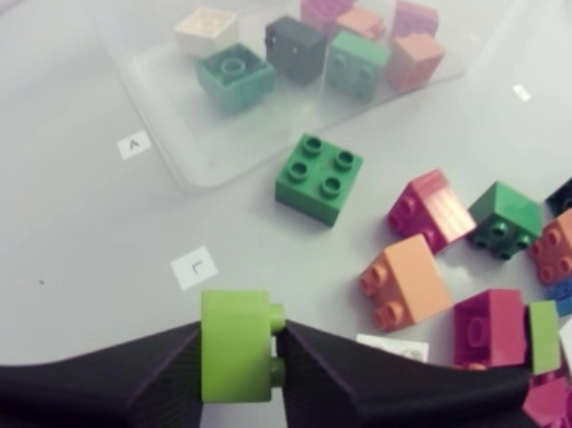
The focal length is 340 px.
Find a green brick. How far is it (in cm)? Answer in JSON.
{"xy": [315, 177], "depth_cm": 14.9}
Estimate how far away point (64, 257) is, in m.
0.16
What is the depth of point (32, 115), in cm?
20.9
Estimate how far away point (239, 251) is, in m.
0.16
